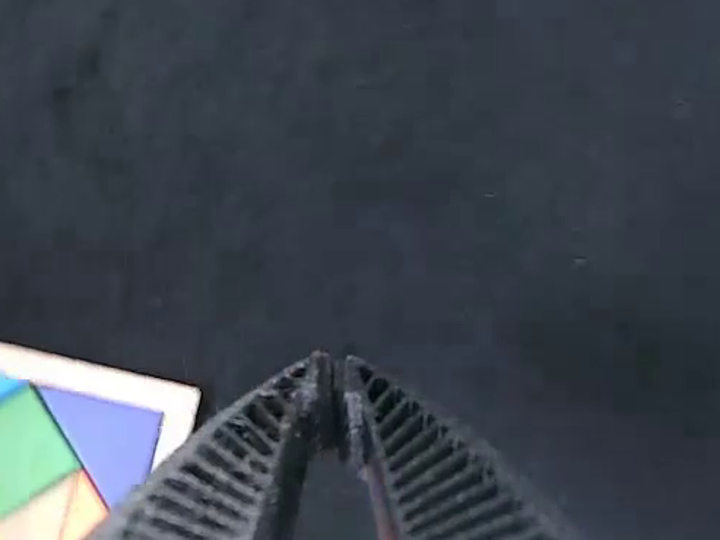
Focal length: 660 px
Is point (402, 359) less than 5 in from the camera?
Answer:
no
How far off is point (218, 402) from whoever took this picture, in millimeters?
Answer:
264 mm
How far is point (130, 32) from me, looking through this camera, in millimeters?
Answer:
290 mm
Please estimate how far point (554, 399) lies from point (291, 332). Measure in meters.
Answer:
0.116 m
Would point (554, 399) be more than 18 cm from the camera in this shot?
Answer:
yes
